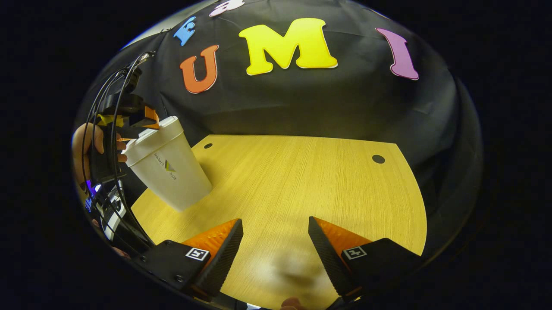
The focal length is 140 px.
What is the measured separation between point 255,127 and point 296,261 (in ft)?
2.043

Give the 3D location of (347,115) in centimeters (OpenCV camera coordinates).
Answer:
(28.1, -20.2, 47.1)

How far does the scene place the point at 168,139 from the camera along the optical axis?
25.0cm

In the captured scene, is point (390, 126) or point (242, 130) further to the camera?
point (242, 130)

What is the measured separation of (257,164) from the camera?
0.494 metres

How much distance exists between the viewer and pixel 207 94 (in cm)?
55.1

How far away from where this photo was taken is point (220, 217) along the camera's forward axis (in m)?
0.314

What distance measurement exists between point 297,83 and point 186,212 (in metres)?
0.634

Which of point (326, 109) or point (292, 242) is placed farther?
point (326, 109)

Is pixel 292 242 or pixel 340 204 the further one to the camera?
pixel 340 204

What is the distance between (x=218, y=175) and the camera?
18.47 inches

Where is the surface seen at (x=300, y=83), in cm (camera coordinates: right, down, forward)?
(8.7, -32.1, 43.4)

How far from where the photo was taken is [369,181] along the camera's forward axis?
34.7cm

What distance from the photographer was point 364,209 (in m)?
0.275

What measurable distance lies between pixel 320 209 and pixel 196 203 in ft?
1.224

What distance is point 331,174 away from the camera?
1.316 feet

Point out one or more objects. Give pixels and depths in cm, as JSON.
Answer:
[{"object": "desk", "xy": [302, 181], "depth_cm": 39.6}, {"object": "bin", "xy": [170, 172], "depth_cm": 28.0}]

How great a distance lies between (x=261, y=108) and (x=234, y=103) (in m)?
0.137
